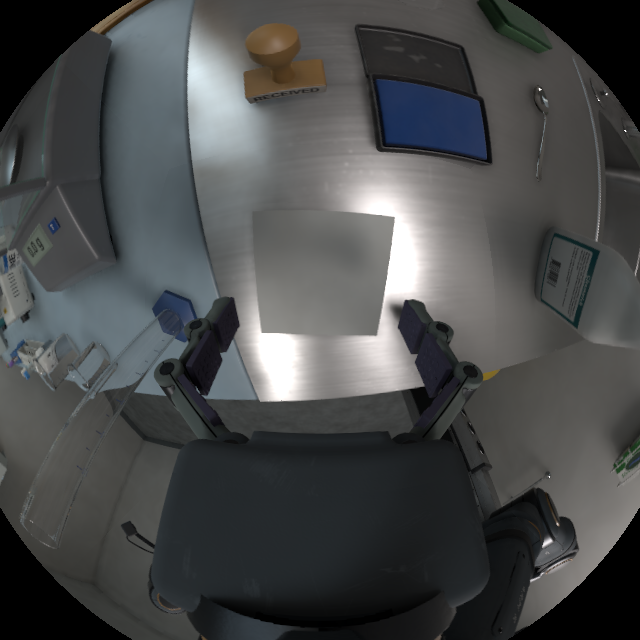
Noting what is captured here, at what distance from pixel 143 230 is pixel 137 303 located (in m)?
0.091

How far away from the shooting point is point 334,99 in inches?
4.58

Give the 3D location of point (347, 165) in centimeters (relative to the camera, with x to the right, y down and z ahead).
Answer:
(2.2, -12.3, 14.7)

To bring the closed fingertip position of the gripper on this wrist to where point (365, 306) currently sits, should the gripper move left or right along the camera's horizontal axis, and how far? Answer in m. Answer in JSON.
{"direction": "right", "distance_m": 0.044}

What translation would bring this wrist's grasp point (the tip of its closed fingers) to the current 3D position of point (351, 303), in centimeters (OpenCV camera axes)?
(3.0, -1.0, 6.9)

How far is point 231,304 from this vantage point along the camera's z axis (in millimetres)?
129

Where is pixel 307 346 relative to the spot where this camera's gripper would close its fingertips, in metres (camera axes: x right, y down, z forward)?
(-0.013, 0.033, 0.095)

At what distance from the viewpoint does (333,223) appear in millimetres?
172

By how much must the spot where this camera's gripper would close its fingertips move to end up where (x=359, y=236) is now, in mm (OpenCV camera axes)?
(34, -65, 37)

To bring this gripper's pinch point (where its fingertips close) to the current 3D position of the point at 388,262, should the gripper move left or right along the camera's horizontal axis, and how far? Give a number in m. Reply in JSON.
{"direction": "right", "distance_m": 0.061}

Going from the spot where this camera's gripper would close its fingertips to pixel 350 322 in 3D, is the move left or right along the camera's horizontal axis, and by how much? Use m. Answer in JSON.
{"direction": "right", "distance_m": 0.031}

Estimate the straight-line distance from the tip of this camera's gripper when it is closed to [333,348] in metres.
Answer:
0.104

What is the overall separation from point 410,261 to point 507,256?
126 mm

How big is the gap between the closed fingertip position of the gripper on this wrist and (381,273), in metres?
0.086

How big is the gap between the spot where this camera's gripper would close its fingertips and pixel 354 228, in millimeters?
84

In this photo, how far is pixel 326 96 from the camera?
0.115 m

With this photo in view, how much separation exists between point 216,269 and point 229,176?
0.086m

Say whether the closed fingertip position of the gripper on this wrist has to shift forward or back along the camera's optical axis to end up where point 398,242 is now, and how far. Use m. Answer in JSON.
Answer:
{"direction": "forward", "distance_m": 0.040}

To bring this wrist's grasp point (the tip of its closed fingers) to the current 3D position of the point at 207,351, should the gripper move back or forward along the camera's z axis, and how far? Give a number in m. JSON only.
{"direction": "back", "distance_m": 0.042}

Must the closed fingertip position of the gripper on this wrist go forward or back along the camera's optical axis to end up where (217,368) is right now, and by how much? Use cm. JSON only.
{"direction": "back", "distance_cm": 3.1}
